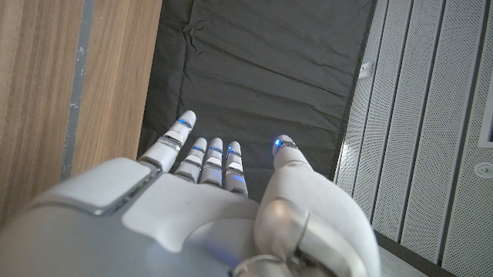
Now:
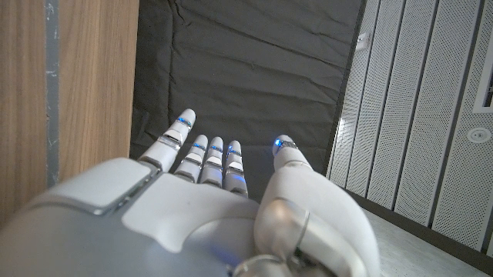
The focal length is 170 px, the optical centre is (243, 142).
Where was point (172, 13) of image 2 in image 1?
[185, 43]
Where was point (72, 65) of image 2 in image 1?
[92, 96]
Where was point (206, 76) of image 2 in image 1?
[213, 100]
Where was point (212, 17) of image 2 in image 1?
[222, 47]
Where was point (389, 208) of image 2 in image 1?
[395, 240]
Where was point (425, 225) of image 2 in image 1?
[434, 262]
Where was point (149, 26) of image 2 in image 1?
[164, 54]
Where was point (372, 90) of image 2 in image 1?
[375, 117]
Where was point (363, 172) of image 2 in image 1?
[368, 200]
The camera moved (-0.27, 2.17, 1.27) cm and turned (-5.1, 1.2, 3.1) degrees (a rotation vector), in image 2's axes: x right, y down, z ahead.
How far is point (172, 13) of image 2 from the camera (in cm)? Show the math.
Match in image 1: (185, 43)
Lens distortion: small, but non-square pixels can throw off triangulation
Depth by eye ≈ 51.5 cm
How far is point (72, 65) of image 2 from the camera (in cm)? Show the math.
Match in image 1: (92, 96)
Lens distortion: small, but non-square pixels can throw off triangulation
Depth by eye ≈ 21.7 cm
